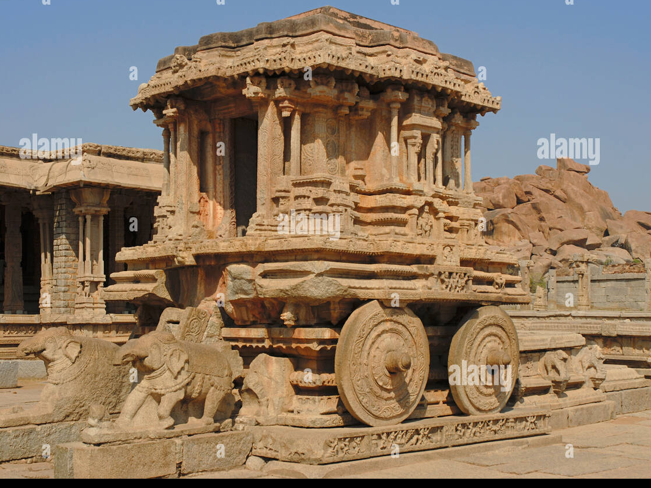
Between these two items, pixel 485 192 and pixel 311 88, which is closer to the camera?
pixel 311 88

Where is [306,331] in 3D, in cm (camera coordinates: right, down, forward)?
(-21, 93, 891)

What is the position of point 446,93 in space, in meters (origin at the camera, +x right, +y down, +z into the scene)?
(1.67, -2.08, 11.58)

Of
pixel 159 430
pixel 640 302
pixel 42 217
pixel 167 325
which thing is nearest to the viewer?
pixel 159 430

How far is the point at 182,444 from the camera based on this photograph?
790 centimetres

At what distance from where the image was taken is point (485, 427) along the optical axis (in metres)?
9.82

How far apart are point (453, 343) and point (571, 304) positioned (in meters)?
30.1

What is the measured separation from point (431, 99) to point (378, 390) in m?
4.45

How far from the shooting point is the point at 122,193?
23.8 m

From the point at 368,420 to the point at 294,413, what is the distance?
0.84 m

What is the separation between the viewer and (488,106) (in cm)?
1285

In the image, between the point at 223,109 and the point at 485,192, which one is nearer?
the point at 223,109

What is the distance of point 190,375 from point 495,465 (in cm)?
335

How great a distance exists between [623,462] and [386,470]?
9.03 ft

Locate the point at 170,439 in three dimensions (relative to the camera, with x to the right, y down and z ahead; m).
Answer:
(-1.47, 1.85, 7.87)

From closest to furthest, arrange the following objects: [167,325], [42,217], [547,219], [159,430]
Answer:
[159,430] → [167,325] → [42,217] → [547,219]

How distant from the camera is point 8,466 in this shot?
27.6 ft

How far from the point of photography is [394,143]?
35.8 ft

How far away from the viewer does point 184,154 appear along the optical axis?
11366 millimetres

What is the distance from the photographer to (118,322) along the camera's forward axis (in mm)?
20943

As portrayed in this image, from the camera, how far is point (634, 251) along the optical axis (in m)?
63.9

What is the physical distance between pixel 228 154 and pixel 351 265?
3122 millimetres

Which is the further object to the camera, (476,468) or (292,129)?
(292,129)
